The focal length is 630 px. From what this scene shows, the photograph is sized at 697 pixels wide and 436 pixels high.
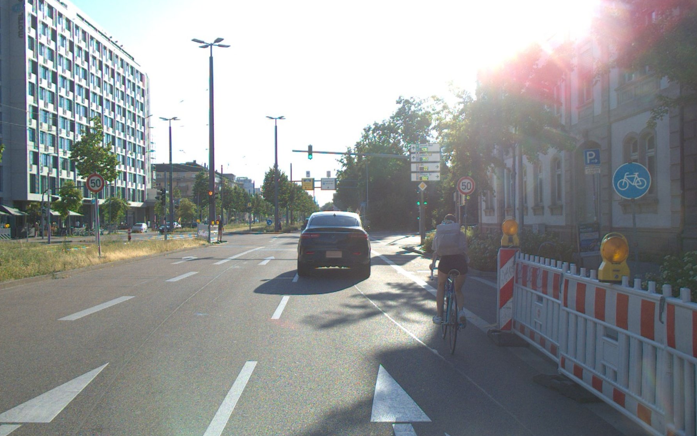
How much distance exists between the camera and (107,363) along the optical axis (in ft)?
22.1

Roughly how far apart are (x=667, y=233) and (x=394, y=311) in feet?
37.2

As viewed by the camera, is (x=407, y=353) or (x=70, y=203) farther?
(x=70, y=203)

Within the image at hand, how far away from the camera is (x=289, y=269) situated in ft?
63.6

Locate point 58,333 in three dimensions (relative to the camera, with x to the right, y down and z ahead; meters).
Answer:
(-3.90, 1.48, 8.42)

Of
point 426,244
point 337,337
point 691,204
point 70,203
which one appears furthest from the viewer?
point 70,203

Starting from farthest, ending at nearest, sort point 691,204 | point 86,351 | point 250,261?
1. point 250,261
2. point 691,204
3. point 86,351

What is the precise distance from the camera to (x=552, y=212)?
27812mm

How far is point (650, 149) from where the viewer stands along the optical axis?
1960cm

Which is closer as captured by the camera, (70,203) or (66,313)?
(66,313)

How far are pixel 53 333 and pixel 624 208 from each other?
18246 mm

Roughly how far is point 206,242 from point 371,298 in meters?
25.1

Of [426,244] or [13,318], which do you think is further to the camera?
[426,244]

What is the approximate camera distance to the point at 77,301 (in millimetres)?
11501

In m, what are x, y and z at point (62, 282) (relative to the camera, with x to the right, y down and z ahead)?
(-6.84, 1.46, 14.99)

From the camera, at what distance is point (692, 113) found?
16.7 meters

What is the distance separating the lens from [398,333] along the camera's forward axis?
854cm

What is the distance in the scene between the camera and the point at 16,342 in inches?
305

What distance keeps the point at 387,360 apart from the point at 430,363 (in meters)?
0.47

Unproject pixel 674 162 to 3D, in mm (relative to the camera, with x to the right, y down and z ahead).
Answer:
(9178, -1488, 17712)

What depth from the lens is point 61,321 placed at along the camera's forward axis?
918cm

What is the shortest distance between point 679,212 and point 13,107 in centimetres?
8150

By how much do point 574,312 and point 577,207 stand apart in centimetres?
2070
